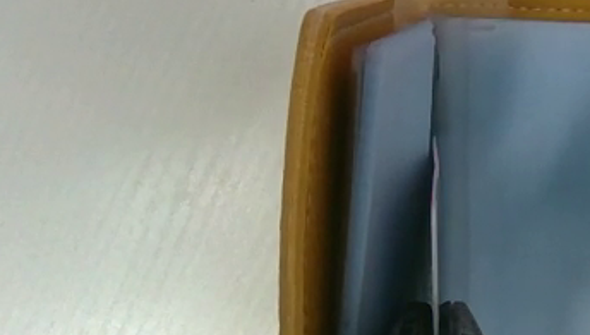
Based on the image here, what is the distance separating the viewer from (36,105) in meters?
0.19

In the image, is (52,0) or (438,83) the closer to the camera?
(438,83)

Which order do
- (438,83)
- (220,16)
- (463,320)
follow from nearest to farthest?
(463,320)
(438,83)
(220,16)

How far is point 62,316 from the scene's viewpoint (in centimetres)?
20.7

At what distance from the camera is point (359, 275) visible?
0.392 feet

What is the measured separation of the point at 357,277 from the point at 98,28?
0.319ft

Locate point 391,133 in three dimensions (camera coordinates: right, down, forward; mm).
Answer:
(17, -6, 127)

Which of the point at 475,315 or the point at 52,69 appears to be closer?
the point at 475,315

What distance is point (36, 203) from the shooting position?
7.87 inches

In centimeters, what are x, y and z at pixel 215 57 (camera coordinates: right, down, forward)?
(-1.7, -2.5, 17.9)

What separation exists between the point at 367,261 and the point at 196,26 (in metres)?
0.08

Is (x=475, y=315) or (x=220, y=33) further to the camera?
(x=220, y=33)

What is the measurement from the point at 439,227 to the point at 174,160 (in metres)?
0.07

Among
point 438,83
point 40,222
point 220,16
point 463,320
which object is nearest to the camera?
point 463,320

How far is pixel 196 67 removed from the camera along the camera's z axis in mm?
180

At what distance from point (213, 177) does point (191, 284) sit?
0.03 metres

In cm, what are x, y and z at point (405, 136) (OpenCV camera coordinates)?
(2.0, -0.5, 13.1)

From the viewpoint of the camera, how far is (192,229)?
191 mm

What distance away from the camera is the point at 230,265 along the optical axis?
0.625 feet

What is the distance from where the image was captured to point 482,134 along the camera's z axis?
0.14 m

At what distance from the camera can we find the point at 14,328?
0.21 m

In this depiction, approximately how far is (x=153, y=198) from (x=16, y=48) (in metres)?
0.05
